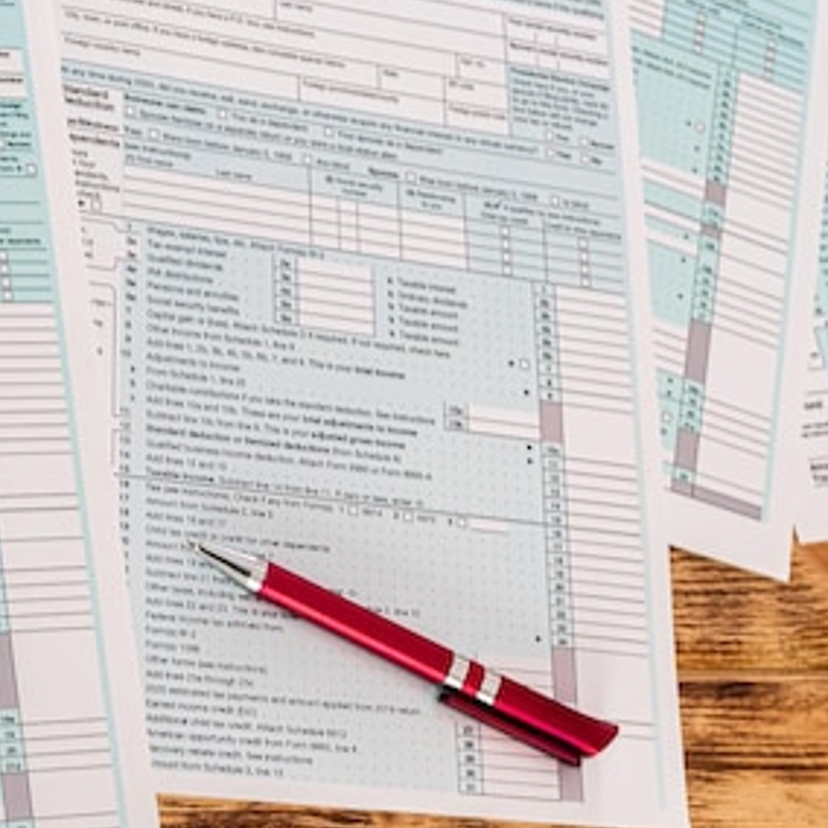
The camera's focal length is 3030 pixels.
Prompt: Is it the pen clip or the red pen that's larger?
Response: the red pen

Prompt: Do you know how wide the red pen is? No need to be exact. Spell it out.
Response: ten millimetres

